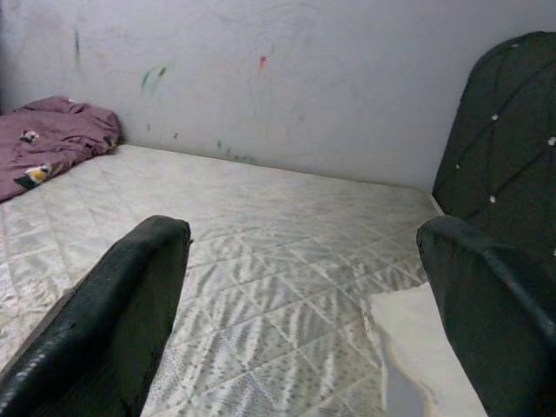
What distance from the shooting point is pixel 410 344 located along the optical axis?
0.500 metres

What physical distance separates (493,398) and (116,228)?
3.007 feet

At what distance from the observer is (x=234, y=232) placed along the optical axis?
35.93 inches

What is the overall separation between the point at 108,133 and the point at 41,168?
0.321 m

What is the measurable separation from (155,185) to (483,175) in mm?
946

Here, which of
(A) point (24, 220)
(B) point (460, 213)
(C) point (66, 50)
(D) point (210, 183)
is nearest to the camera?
(A) point (24, 220)

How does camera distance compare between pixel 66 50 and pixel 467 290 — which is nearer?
pixel 467 290

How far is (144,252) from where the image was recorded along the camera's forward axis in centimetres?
7.3

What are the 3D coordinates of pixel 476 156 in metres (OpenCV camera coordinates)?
(0.552, -0.131, 0.981)

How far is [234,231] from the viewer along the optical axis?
91.8 centimetres

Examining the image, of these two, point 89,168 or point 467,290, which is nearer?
point 467,290

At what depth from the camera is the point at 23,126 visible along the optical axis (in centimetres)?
126.8

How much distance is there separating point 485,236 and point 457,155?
3.802 feet

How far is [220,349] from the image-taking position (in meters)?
0.581

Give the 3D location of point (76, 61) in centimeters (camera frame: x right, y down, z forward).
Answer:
(-78.2, -55.0, 136.2)

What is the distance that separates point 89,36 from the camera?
1314mm

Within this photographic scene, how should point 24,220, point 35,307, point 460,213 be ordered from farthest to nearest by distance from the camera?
1. point 460,213
2. point 24,220
3. point 35,307

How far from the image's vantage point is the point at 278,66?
1.239 metres

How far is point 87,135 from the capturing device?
4.175 feet

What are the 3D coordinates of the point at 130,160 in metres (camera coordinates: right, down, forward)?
(-0.537, -0.158, 1.282)

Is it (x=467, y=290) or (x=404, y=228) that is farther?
(x=404, y=228)

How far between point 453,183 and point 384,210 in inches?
8.92

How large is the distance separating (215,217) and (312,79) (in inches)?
24.20
